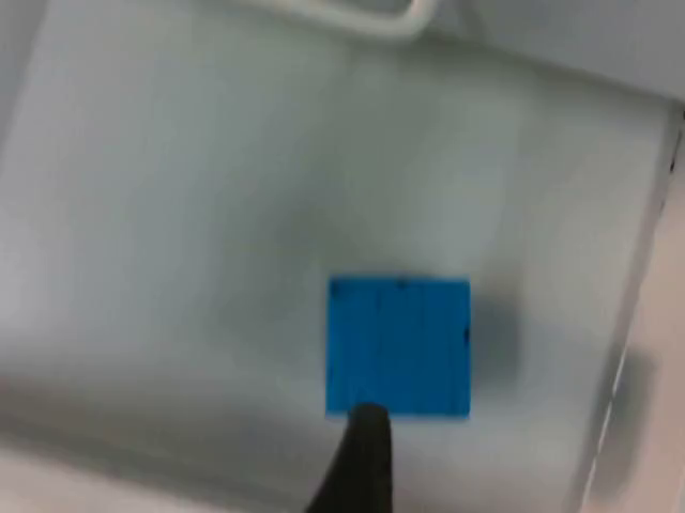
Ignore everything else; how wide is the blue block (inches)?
The real width of the blue block is roughly 1.9 inches.
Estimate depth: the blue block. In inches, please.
The blue block has a depth from the camera of 8.9 inches.
